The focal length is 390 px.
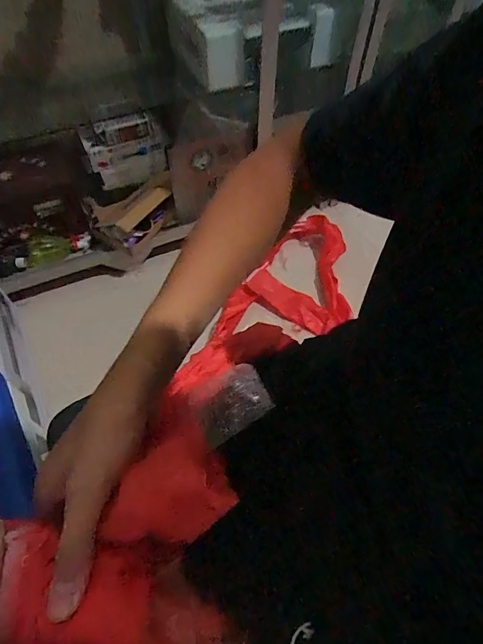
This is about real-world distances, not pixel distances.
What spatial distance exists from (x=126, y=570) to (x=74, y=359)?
133.2cm

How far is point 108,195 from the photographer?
4.872ft

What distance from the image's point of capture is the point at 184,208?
4.415 feet

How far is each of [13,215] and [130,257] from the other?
14.83 inches

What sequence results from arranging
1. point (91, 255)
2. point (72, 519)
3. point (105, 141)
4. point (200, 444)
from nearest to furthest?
point (72, 519)
point (200, 444)
point (105, 141)
point (91, 255)

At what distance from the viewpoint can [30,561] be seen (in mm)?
234

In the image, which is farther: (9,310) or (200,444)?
(9,310)

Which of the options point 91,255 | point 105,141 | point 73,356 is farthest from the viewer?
point 73,356

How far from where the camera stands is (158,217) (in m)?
1.256

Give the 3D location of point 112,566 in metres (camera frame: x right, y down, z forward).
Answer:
(-0.075, 0.143, 0.229)

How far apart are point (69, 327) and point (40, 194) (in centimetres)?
45.5

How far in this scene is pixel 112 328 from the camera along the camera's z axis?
1517mm

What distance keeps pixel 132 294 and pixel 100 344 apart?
0.229 m

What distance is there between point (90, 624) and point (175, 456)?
0.098m

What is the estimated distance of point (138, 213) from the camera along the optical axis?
3.809 ft

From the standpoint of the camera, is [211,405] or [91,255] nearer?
[211,405]

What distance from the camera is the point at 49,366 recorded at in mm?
1375

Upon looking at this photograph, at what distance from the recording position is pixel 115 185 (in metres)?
1.471

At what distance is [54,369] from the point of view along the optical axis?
1396 mm

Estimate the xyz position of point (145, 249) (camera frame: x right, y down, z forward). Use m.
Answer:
(-0.331, -0.251, 1.350)

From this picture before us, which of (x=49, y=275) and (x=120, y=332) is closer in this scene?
(x=49, y=275)

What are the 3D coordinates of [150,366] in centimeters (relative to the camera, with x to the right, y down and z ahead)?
(-6.5, 3.2, 28.0)

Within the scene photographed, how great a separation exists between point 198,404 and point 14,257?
3.886 ft
